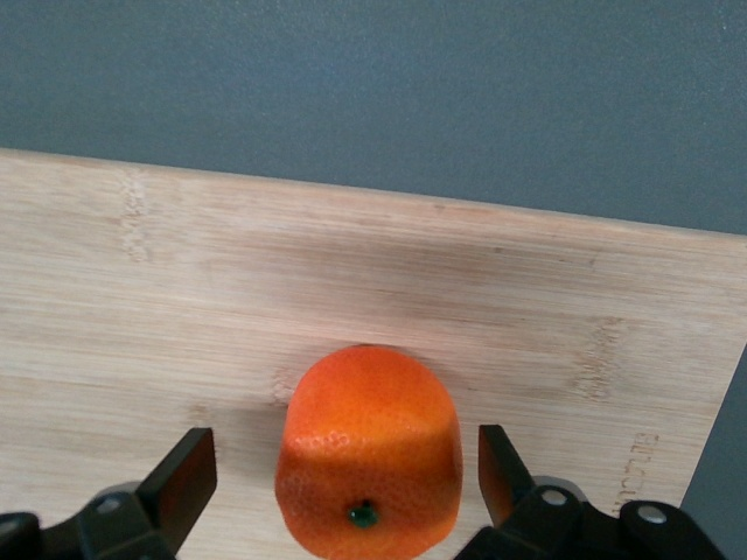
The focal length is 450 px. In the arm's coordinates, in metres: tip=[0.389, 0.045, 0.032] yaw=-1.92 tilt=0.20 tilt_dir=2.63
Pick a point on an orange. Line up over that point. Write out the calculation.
Orange: at (369, 473)
Where the gripper would land: (348, 455)
Error right in the image ~ 0.009 m
Error up in the image ~ 0.015 m (measured parallel to the ground, though from here the point appears below the landing spot)
Image right, in the arm's axes = (cos(yaw), sin(yaw)) = (cos(-1.92), sin(-1.92)) = (-0.342, -0.940)
Image up, in the arm's axes = (-sin(yaw), cos(yaw)) = (0.940, -0.342)
Move = error right * image right + error up * image up = 0.009 * (-0.342, -0.940) + 0.015 * (0.940, -0.342) = (0.011, -0.014) m
Target = tip + move = (0.389, 0.045) + (0.011, -0.014) = (0.400, 0.031) m
Distance to move = sqrt(0.011**2 + (-0.014)**2) = 0.018 m
Lined up already (within 0.02 m)? 0.018 < 0.02, so yes
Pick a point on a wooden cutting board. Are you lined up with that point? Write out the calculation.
Wooden cutting board: at (172, 298)
Where the gripper would land: (348, 455)
Error right in the image ~ -0.069 m
Error up in the image ~ 0.053 m
Image right, in the arm's axes = (cos(yaw), sin(yaw)) = (cos(-1.92), sin(-1.92)) = (-0.342, -0.940)
Image up, in the arm's axes = (-sin(yaw), cos(yaw)) = (0.940, -0.342)
Move = error right * image right + error up * image up = -0.069 * (-0.342, -0.940) + 0.053 * (0.940, -0.342) = (0.073, 0.047) m
Target = tip + move = (0.389, 0.045) + (0.073, 0.047) = (0.462, 0.092) m
Distance to move = sqrt(0.073**2 + 0.047**2) = 0.087 m
Lined up (within 0.02 m)? 0.087 >= 0.02, so no
